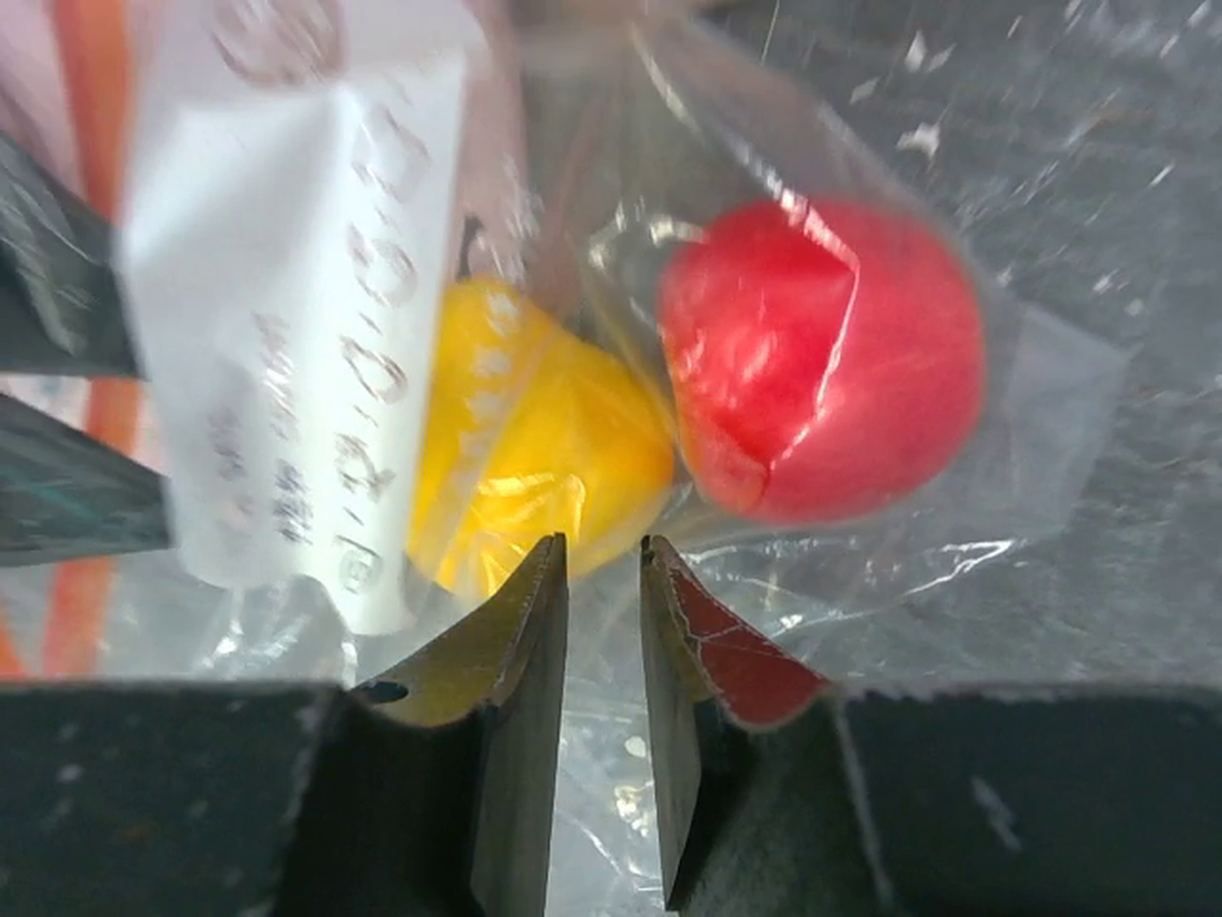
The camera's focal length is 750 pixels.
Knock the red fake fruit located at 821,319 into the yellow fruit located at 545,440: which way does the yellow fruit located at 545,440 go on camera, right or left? Left
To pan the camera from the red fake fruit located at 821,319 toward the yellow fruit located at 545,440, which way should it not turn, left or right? Right
